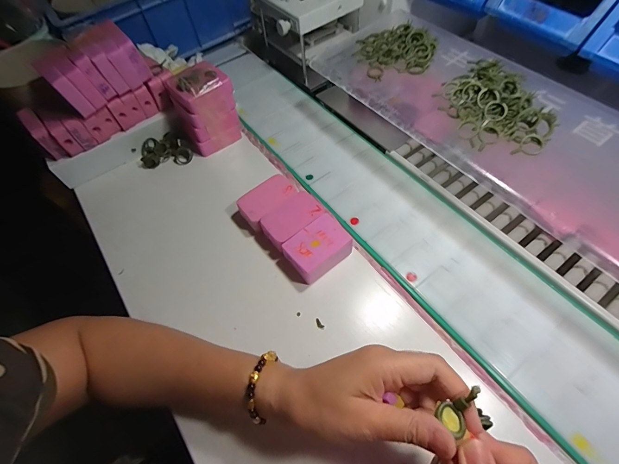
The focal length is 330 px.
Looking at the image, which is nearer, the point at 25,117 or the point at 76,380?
the point at 76,380

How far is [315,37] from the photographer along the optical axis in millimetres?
563

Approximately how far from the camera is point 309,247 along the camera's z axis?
0.361m

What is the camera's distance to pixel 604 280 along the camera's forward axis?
0.354 m

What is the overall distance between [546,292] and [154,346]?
1.277 ft

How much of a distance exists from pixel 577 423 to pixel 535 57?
0.575 meters

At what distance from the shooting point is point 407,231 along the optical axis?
1.289 feet

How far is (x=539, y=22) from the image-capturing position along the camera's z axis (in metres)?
0.375

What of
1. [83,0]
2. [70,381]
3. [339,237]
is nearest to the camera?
[70,381]

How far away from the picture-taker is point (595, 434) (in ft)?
0.900

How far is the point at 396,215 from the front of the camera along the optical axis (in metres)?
0.405

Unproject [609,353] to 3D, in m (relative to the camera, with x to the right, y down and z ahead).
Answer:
(0.281, 0.114, 0.307)

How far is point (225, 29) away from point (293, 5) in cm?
18.9

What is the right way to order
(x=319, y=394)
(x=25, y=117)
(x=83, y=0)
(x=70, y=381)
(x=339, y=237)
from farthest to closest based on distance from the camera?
(x=83, y=0) → (x=25, y=117) → (x=339, y=237) → (x=70, y=381) → (x=319, y=394)

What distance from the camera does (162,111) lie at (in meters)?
0.481

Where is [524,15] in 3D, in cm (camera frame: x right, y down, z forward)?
(25.2, -25.3, 38.3)

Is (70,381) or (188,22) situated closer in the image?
(70,381)

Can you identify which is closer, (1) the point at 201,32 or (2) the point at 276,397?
(2) the point at 276,397

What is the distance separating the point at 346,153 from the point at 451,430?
355mm

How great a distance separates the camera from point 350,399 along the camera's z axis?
0.217 meters

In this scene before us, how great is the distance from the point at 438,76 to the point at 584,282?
0.932 ft

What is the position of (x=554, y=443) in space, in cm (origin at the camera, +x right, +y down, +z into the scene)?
(21.0, 18.1, 28.1)

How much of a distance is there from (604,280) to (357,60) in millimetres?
382
